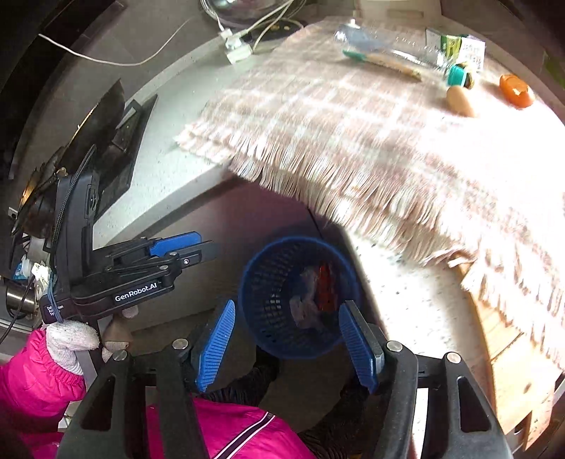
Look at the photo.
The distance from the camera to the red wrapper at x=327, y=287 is 57.1 cm.
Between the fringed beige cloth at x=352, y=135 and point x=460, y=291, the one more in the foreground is point x=460, y=291.
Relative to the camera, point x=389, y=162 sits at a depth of 15.5 cm.
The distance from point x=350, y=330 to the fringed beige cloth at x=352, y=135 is 16.8 cm.
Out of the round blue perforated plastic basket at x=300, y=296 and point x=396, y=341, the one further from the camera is the round blue perforated plastic basket at x=300, y=296.
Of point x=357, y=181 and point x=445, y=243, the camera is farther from point x=357, y=181.
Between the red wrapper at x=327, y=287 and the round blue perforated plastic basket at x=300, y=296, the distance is 8.6 cm.
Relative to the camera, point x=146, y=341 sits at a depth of 107.8 cm.
